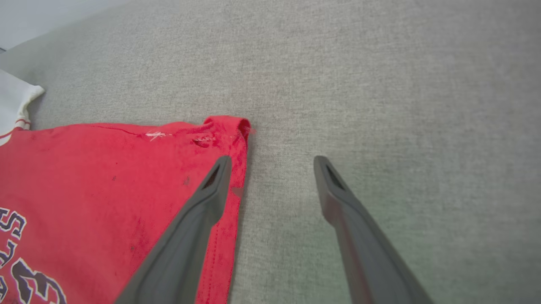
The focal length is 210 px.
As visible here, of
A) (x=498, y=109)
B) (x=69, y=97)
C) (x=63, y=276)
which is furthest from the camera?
(x=69, y=97)

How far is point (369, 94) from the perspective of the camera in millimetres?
132

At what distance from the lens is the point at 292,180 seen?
0.13 m

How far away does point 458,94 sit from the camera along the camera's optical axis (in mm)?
118

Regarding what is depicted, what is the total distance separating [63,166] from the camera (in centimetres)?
18.7

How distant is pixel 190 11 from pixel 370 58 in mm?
188

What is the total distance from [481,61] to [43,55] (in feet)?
1.70

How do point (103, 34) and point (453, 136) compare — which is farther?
point (103, 34)

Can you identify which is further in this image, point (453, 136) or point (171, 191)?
point (171, 191)

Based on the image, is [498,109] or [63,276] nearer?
[498,109]

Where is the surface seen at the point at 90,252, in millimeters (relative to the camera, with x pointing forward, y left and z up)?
(152, 137, -80)

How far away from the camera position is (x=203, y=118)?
161 millimetres

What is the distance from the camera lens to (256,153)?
0.462 ft

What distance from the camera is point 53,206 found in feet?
0.58

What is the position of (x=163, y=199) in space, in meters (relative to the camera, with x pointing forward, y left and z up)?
(0.147, 0.076, -0.037)

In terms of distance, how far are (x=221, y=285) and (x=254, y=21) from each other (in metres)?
0.20

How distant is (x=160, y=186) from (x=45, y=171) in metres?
0.15

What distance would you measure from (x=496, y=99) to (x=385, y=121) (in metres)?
0.06

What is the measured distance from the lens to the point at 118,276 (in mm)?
138

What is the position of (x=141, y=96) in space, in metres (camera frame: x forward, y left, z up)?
(0.189, 0.118, 0.049)

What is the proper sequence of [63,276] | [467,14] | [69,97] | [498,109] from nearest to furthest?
[498,109] < [467,14] < [63,276] < [69,97]

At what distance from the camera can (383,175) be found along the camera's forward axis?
11.7 centimetres

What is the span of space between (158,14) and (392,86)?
25.7cm
